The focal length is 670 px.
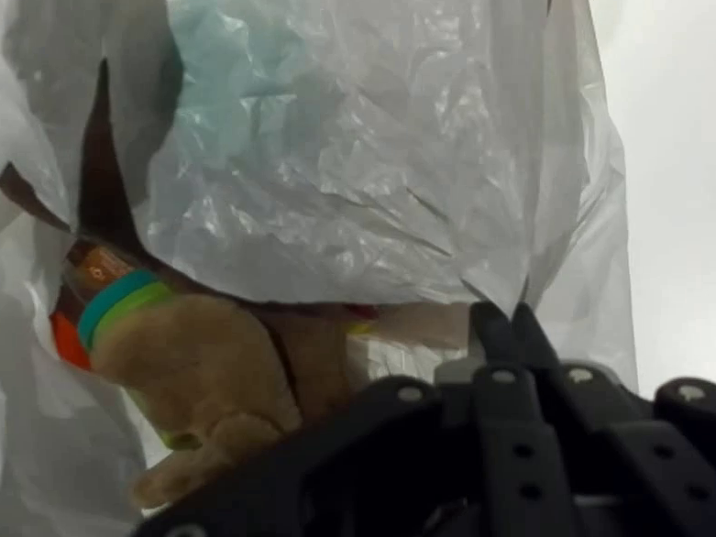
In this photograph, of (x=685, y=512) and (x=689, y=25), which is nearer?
(x=685, y=512)

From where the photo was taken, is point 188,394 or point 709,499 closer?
point 709,499

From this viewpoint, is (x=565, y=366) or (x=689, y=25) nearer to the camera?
(x=565, y=366)

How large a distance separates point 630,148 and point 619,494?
19.7 cm

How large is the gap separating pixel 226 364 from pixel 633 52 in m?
0.19

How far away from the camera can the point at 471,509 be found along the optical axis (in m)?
0.10

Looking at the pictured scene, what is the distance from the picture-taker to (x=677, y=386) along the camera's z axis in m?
0.12

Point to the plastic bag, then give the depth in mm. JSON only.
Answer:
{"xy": [343, 161], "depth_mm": 169}

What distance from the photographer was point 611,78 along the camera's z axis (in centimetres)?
26.1

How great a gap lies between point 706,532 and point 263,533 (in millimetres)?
55

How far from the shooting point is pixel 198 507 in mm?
93

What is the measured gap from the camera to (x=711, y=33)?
0.828ft

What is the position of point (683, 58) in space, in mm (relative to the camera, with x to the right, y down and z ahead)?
(126, -82, 255)

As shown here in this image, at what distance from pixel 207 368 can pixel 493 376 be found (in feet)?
0.30

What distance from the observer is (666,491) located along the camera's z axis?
88mm

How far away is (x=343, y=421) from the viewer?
113 mm

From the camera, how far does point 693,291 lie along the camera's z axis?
0.26 meters

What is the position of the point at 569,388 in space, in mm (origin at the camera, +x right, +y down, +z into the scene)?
(39, 22, 123)
